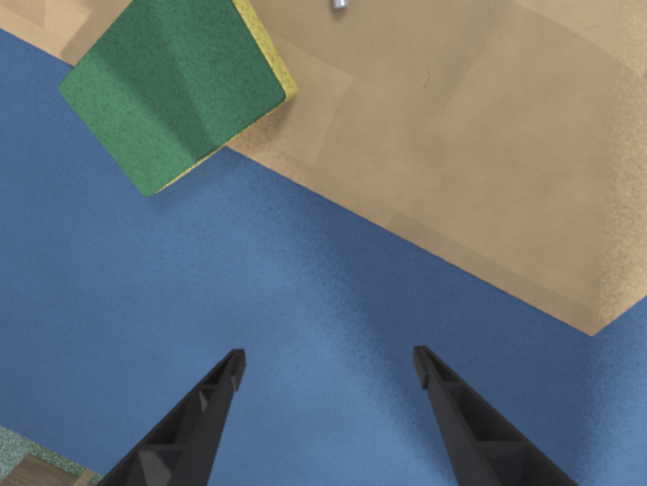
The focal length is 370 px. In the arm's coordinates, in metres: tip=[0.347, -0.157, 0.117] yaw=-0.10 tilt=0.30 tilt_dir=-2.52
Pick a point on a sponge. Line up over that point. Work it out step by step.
Sponge: pixel (179, 71)
Where the gripper would land: (365, 233)
Error right in the image ≈ -0.091 m
Error up in the image ≈ 0.093 m
Image right, in the arm's axes = (cos(yaw), sin(yaw)) = (cos(-0.10), sin(-0.10)) = (0.995, -0.100)
Image up, in the arm's axes = (-sin(yaw), cos(yaw)) = (0.100, 0.995)
Move = error right · image right + error up · image up = -0.091 · (0.995, -0.100) + 0.093 · (0.100, 0.995) = (-0.081, 0.102) m
Target = tip + move = (0.347, -0.157) + (-0.081, 0.102) = (0.266, -0.055) m
Distance to move = √((-0.081)² + 0.102²) = 0.130 m
Lined up to begin with (within 0.02 m)? 0.130 ≥ 0.02, so no
